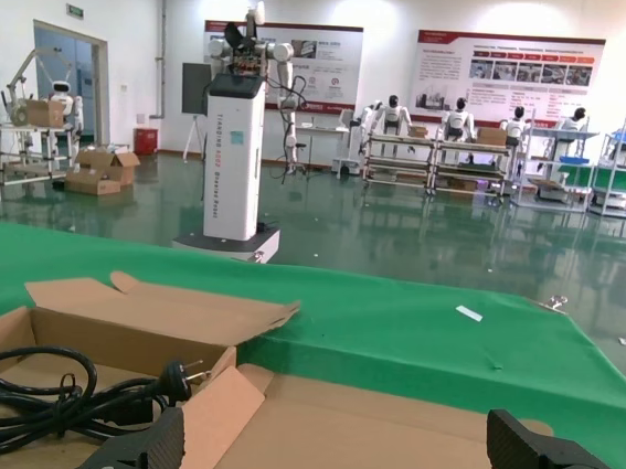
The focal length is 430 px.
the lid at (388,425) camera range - 0.41m
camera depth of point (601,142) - 5.57m
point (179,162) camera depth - 6.52m
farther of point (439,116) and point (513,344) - point (439,116)
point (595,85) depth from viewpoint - 5.78m
